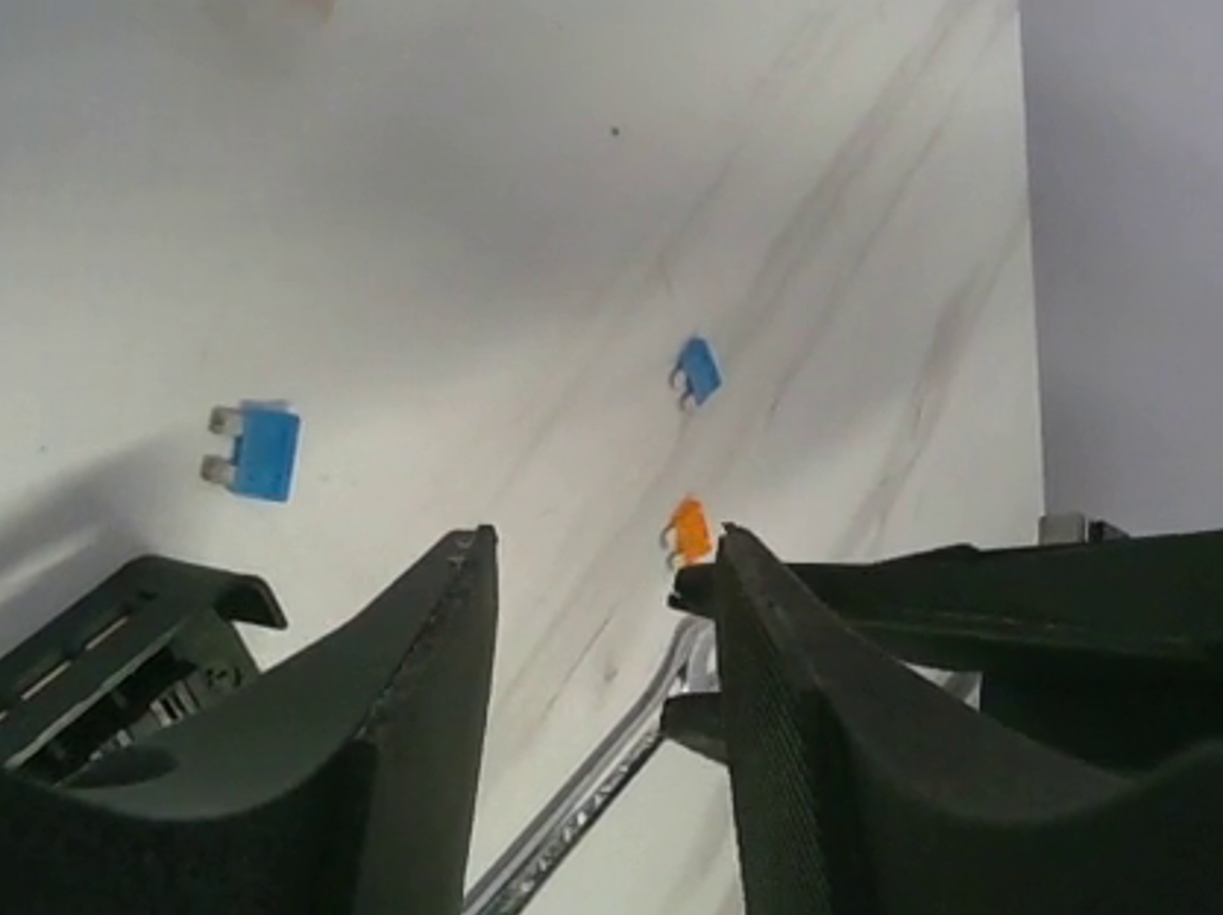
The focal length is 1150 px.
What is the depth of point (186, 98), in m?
0.225
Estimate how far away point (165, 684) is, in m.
0.201
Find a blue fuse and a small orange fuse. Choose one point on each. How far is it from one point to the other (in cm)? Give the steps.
Blue fuse: pixel (262, 429), depth ≈ 24.1 cm
Small orange fuse: pixel (684, 538), depth ≈ 36.9 cm
Gap across the image ≈ 10.4 cm
Depth gap = 36.9 − 24.1 = 12.8 cm
Straight-line distance = √(gap across the image² + depth gap²) = √(10.4² + 12.8²) = 16.5 cm
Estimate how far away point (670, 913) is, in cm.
37.9
